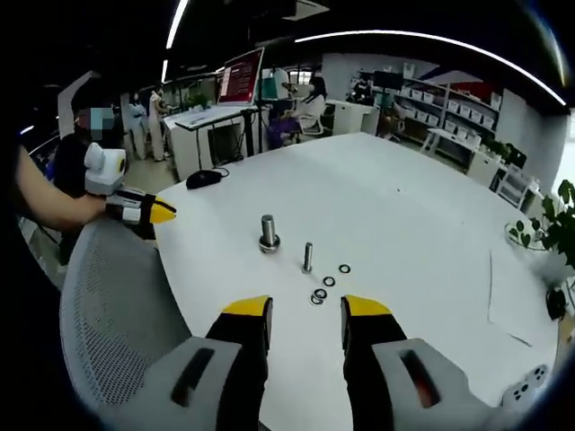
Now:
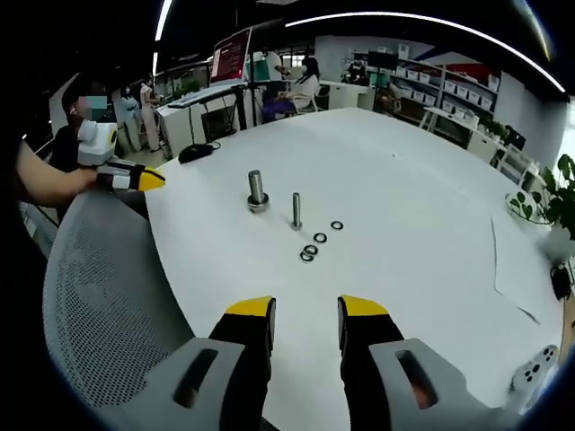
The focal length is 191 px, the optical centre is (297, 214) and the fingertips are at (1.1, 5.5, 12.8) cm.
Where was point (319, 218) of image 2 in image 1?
[328, 260]
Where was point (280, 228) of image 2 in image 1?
[291, 271]
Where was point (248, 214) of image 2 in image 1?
[259, 254]
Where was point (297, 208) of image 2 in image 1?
[309, 256]
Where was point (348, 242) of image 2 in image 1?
[354, 284]
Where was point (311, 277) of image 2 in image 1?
[320, 319]
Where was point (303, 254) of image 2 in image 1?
[313, 297]
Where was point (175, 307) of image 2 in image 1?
[187, 334]
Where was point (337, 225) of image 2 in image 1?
[345, 268]
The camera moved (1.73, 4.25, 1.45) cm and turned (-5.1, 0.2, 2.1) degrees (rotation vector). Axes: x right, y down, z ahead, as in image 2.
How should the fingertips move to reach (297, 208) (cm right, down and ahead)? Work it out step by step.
In image 1: (309, 256)
Lens distortion: small
With the camera's turn undone = (309, 256) rotated by (5.1, -0.2, -2.1) degrees = (309, 238)
Disparity in y = 238 - 208 = 30 px
Pixels from centre = 238 - 214 = 24 px
Depth = (focal length * move down - pixels from centre * move ahead) / disparity = (191 * 4.25 - 24 * 1.45) / 30 = (811.75 - 34.8) / 30 = 776.95 / 30 = 25.9 cm
Right of the camera = (x - centre x) * depth / focal length = (297 - 297) * 25.9 / 191 = 0.0 cm
Down from the camera = (y - centre y) * depth / focal length = (208 - 214) * 25.9 / 191 = -0.8 cm
From the fingertips = (right, down, depth) - fingertips = (0.0, -0.8, 25.9) - (1.1, 5.5, 12.8) = (-1.1, -6.3, 13.1) cm
Between the fingers? no
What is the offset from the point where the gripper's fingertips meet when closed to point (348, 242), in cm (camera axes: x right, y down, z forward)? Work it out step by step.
In image 1: (354, 284)
Lens distortion: too large to triangulate
Depth ≈ 26.1 cm
Right of the camera ≈ 7.1 cm
Down from the camera ≈ 4.0 cm
From the fingertips = (right, down, depth) - fingertips = (7.1, 4.0, 26.1) - (1.1, 5.5, 12.8) = (6.0, -1.5, 13.3) cm
Between the fingers? no
